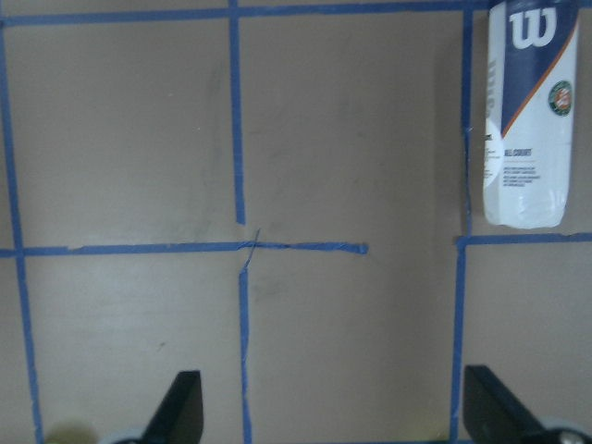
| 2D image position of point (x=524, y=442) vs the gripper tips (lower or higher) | lower |
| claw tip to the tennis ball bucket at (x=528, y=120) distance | 334 mm |
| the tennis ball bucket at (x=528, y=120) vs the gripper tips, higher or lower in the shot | higher |
